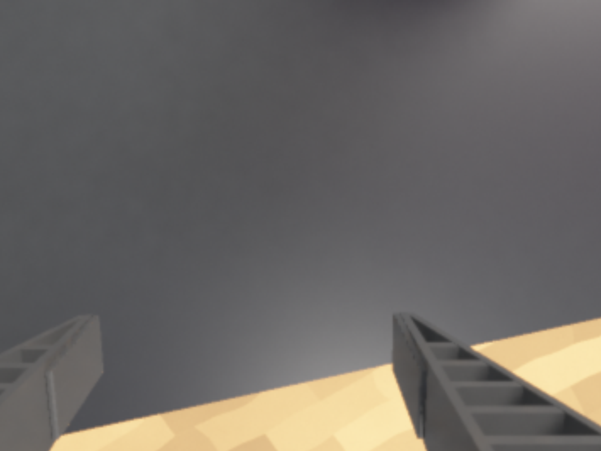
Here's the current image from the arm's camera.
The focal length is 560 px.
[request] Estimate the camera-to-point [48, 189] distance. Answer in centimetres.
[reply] 19.2 cm
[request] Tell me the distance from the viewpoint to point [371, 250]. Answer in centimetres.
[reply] 19.9 cm
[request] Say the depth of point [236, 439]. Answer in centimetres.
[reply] 21.7 cm
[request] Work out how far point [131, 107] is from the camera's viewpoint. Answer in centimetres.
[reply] 18.6 cm
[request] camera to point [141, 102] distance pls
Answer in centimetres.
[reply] 18.6 cm
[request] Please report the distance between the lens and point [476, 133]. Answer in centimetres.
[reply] 19.0 cm
